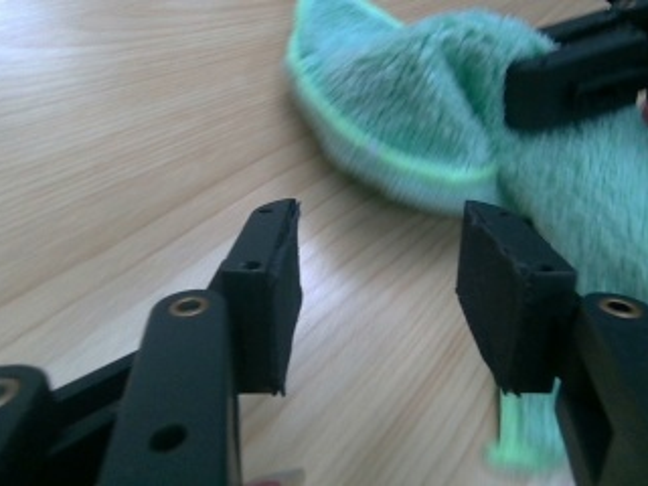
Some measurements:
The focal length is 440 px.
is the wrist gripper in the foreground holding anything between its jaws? No, its jaws are open with nothing held between them.
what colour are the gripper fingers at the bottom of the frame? They're black.
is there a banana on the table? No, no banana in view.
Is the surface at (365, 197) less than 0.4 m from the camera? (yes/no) yes
